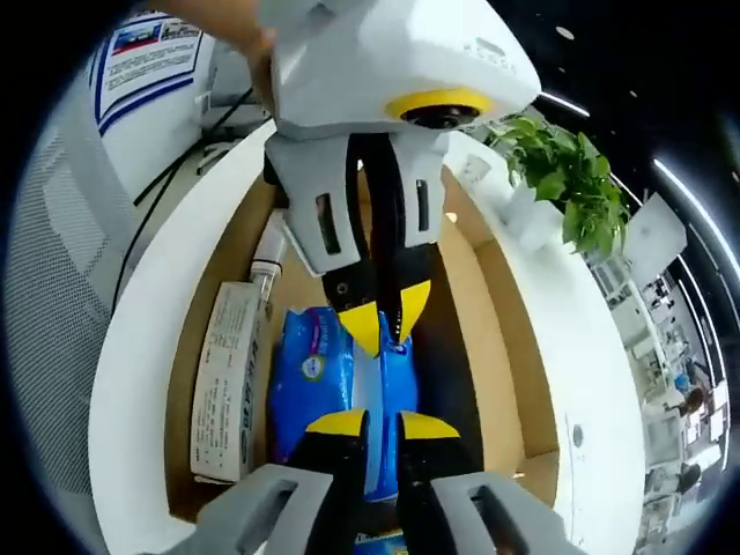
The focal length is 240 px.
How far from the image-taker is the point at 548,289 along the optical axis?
16.99 inches

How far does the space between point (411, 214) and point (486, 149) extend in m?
1.541

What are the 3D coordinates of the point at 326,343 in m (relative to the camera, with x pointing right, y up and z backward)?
(-0.033, -0.028, -0.142)

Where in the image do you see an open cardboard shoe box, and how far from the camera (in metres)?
[491,335], 0.254 metres

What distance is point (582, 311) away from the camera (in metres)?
0.465

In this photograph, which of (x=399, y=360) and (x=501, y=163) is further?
(x=501, y=163)

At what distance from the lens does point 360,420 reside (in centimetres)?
9.5

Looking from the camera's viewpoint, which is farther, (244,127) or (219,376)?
(244,127)

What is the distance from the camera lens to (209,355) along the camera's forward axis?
0.340 ft

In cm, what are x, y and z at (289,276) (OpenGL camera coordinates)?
(-8.9, 1.9, -22.2)

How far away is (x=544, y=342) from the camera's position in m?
0.324

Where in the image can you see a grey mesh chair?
(59,302)

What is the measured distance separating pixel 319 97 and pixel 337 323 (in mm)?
126

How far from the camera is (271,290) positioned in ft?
0.606

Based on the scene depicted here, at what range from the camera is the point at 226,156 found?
30.2 cm

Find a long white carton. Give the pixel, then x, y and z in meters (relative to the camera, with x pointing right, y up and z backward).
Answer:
(222,377), at (-0.082, -0.042, -0.101)

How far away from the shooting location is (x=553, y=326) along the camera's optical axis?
0.361 metres

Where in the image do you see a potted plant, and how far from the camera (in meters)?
(567,174), 0.323 meters

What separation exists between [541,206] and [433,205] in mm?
452

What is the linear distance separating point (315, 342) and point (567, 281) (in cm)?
65.5
